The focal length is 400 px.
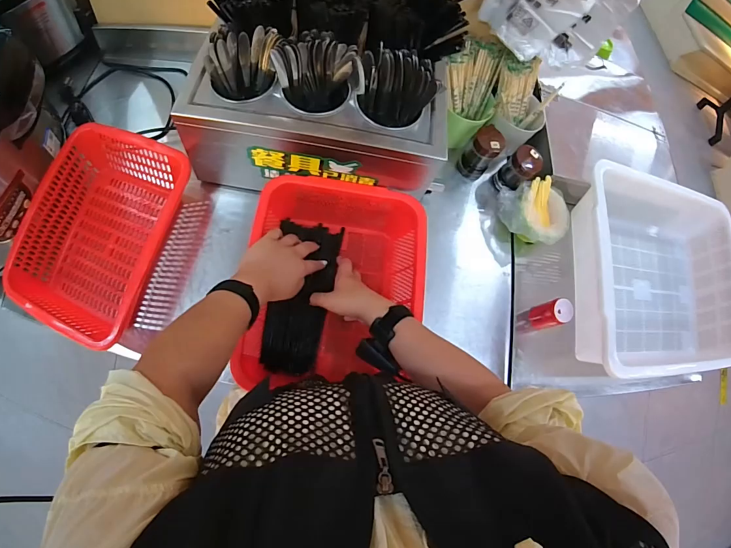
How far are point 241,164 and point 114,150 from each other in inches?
9.74

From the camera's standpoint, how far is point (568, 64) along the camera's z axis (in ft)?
1.92

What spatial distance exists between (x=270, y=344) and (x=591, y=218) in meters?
0.62

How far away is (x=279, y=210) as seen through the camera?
669 millimetres

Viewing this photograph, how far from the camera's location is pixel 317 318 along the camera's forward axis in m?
0.66

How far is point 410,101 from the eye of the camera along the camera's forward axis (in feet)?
1.82

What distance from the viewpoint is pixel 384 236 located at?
696mm

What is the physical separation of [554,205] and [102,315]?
0.86 metres

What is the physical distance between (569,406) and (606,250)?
0.39m

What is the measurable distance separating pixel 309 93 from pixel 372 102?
98mm

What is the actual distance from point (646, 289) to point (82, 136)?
50.12 inches

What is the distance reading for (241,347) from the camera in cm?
55.0

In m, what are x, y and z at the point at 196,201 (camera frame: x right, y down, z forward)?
(-0.338, -0.136, 0.741)

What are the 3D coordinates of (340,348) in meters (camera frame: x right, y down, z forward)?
(-0.040, 0.123, 0.653)

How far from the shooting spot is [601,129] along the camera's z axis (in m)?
4.43

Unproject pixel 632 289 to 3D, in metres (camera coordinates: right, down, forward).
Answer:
(0.635, 0.061, 0.808)

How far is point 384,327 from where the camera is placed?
1.753 feet

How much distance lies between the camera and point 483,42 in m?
0.64
